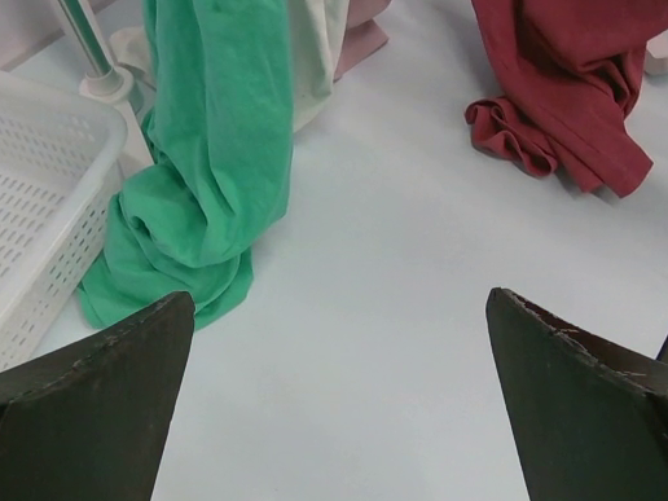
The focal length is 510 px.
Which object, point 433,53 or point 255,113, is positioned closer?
point 255,113

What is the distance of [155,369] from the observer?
122mm

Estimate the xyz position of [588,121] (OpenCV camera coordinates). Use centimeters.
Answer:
(22.7, -11.5, 44.1)

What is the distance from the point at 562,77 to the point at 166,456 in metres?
0.477

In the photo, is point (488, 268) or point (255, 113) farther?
point (488, 268)

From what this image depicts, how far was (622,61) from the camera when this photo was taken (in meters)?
0.456

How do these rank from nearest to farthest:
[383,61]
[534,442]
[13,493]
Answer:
[13,493], [534,442], [383,61]

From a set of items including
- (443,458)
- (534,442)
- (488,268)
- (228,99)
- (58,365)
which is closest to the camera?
(58,365)

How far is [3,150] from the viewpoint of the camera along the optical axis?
49.6 cm

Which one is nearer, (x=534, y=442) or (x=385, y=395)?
(x=534, y=442)

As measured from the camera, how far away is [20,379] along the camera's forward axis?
3.32 inches

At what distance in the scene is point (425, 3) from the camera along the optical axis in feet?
1.990

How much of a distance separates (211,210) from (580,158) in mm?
322

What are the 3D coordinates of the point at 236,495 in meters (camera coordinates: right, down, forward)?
(-0.069, 0.174, 0.362)

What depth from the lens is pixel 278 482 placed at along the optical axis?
0.365 metres

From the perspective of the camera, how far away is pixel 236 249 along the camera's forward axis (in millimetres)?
379

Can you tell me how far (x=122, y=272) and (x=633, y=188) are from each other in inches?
17.44

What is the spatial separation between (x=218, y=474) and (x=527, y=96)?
0.417 m

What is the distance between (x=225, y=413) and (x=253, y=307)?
0.087 meters

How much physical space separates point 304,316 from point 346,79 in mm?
275

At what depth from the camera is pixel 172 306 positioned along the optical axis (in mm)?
133

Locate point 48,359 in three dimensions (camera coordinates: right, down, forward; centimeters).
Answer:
(-5.3, 2.0, 9.5)

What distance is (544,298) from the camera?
0.423 m
